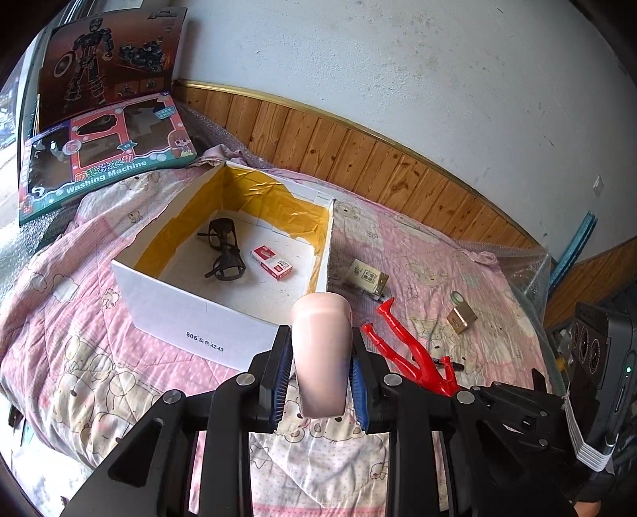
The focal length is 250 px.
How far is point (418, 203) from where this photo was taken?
0.761m

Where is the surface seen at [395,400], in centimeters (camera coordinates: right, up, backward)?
(2.5, -4.3, -7.0)

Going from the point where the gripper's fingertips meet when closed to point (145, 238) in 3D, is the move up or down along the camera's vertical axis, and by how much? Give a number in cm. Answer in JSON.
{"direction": "up", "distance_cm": 7.2}

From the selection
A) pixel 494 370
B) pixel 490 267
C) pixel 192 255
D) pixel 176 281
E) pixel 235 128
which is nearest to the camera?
pixel 176 281

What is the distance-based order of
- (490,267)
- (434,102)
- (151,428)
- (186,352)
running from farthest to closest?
1. (490,267)
2. (434,102)
3. (186,352)
4. (151,428)

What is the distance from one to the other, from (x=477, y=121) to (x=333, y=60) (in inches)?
18.87

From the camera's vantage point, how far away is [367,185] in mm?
742

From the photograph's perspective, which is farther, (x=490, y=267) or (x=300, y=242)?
(x=490, y=267)

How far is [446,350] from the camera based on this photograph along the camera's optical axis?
428 mm

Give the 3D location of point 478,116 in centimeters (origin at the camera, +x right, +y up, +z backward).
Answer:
(50.3, 48.2, -53.1)

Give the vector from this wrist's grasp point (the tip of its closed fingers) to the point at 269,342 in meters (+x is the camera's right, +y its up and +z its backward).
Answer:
(-0.046, -0.034, -0.091)

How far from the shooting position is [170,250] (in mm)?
320

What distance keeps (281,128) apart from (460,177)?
1.974 ft

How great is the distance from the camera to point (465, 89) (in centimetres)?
48.4

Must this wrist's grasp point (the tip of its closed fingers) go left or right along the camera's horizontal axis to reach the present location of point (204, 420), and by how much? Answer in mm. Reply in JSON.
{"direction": "left", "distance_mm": 36}

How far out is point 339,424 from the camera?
0.267 meters

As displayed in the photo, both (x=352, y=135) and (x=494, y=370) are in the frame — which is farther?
(x=352, y=135)

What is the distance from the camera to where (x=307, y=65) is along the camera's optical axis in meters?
0.511

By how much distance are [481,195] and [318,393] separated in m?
0.909

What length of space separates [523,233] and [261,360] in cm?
113.8

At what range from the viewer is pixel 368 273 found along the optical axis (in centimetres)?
46.0

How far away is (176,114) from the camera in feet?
1.595

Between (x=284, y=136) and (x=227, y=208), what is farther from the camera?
(x=284, y=136)

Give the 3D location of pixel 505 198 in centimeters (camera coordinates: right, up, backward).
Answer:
(70.5, 26.8, -69.5)

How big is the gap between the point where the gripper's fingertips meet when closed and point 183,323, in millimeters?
171

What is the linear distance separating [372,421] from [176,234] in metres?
0.364

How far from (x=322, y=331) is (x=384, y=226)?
67.7 centimetres
